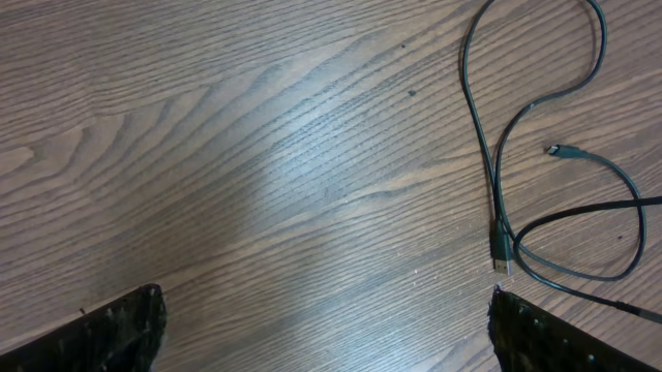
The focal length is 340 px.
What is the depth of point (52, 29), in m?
0.24
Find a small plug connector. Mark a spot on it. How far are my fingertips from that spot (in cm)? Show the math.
Where the fingertips would meet: at (329, 305), depth ≈ 9.5 cm
Small plug connector: at (500, 239), depth ≈ 30.0 cm
Forward = object depth - fingertip depth = 30.0 - 9.5 = 20.5 cm
Right of the fingertips ≈ 15.1 cm
Down from the fingertips ≈ 1.3 cm
Total distance = √(forward² + right² + down²) = √(20.5² + 15.1² + 1.3²) = 25.5 cm
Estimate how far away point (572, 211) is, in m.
0.32
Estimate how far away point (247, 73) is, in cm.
26.2
